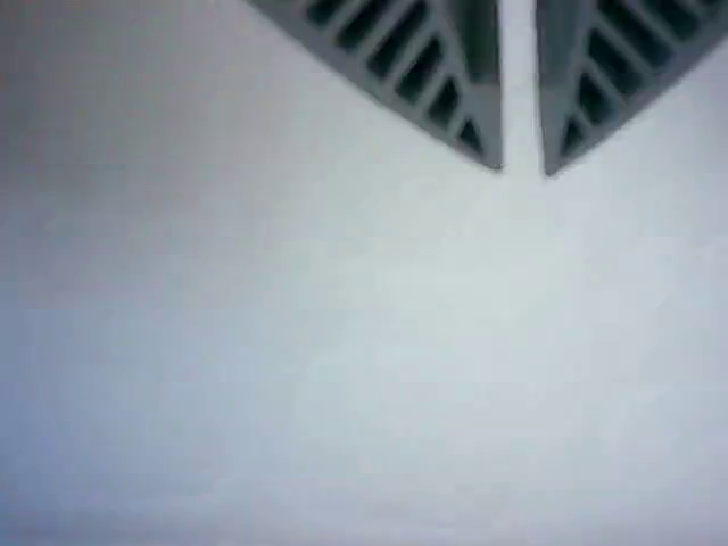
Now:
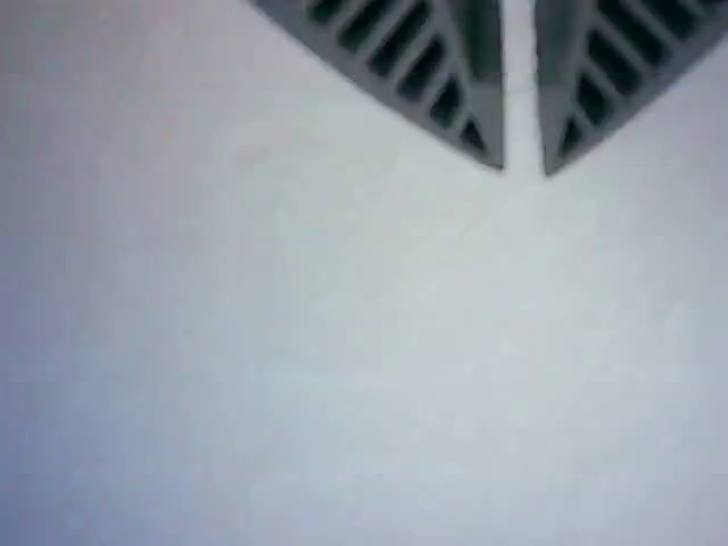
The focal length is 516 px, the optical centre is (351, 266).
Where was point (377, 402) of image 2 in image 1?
[336, 441]
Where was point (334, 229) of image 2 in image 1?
[314, 274]
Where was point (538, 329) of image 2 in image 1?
[488, 388]
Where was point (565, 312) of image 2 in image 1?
[513, 375]
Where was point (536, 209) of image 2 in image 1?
[496, 279]
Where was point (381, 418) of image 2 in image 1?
[339, 456]
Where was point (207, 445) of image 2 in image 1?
[170, 467]
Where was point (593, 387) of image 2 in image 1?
[531, 447]
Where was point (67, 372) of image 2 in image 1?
[40, 381]
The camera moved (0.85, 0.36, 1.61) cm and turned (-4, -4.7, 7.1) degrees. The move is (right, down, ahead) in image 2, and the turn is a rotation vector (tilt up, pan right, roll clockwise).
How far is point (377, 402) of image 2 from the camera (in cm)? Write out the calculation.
In image 1: (336, 441)
Lens distortion: small
Without the rotation = (336, 441) rotated by (4, 4.7, -7.1) degrees = (397, 400)
Parallax in x = 397 - 377 = 20 px
Pixels from centre = 397 - 351 = 46 px
Depth = (focal length · move right - pixels from centre · move ahead) / parallax = (516 · 0.85 - 46 · 1.61) / 20 = (438.6 - 74.06) / 20 = 364.54 / 20 = 18.2 cm
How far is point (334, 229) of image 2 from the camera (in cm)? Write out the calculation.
In image 1: (314, 274)
Lens distortion: small
Without the rotation = (314, 274) rotated by (4, 4.7, -7.1) degrees = (355, 240)
Parallax in x = 355 - 334 = 21 px
Pixels from centre = 355 - 351 = 4 px
Depth = (focal length · move right - pixels from centre · move ahead) / parallax = (516 · 0.85 - 4 · 1.61) / 21 = (438.6 - 6.44) / 21 = 432.16 / 21 = 20.6 cm
